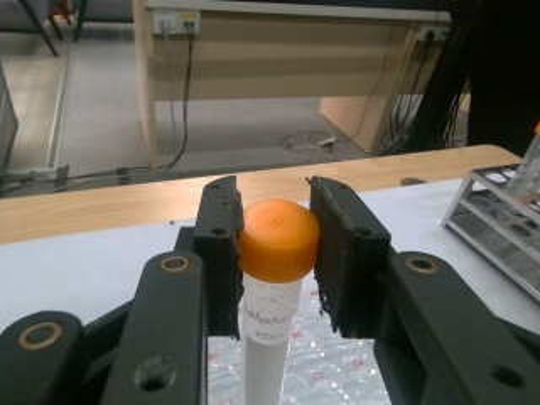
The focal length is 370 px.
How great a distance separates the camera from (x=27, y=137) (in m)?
1.744

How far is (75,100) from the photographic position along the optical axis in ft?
7.153

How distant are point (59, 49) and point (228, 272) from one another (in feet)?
11.953

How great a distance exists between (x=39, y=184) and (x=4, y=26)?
190.9cm

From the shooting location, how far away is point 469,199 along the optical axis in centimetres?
39.5

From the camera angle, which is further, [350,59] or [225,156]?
[225,156]

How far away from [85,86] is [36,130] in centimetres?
69.8

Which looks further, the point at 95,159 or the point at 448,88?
the point at 95,159

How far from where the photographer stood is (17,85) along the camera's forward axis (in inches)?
88.44

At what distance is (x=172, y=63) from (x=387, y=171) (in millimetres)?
1102

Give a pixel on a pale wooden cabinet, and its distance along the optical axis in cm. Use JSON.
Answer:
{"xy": [284, 58], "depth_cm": 154.2}

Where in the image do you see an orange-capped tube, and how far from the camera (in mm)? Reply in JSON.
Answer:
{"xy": [270, 292], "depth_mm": 98}

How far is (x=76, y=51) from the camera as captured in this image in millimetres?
2991

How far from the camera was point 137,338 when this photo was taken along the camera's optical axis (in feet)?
0.164

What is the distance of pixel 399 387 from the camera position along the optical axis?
0.222ft

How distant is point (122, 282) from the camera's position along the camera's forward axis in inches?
11.63

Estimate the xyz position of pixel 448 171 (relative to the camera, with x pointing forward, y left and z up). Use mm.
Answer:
(579, -267, 47)

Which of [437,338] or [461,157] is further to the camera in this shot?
[461,157]

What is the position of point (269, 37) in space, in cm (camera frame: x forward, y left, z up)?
(147.1, 0.6, 66.0)
